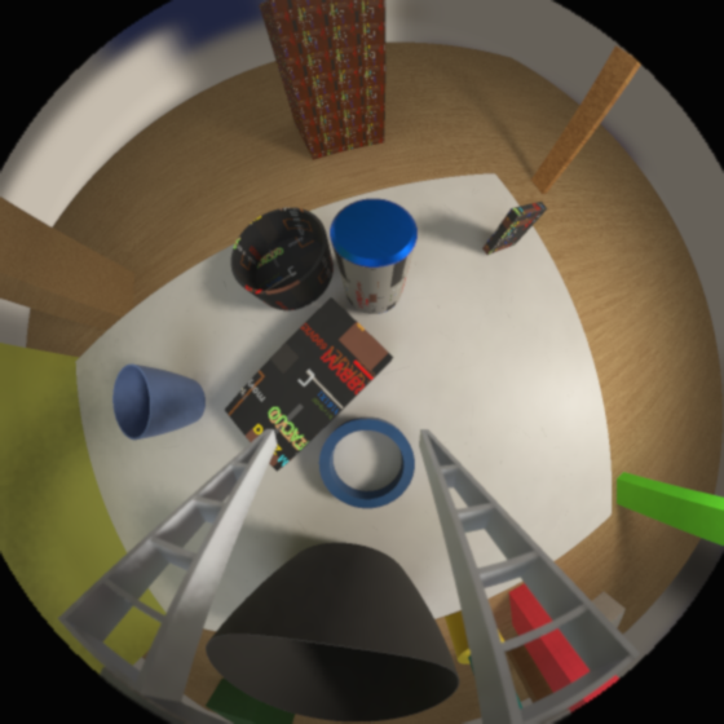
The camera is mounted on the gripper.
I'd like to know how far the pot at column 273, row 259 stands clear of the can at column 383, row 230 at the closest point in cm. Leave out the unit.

1.7

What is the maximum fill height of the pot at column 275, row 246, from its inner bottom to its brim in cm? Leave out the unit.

5.6

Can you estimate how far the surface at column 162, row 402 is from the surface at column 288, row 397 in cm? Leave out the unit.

13.3

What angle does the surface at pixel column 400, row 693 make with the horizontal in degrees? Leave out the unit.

85

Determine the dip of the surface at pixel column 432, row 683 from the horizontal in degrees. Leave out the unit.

86

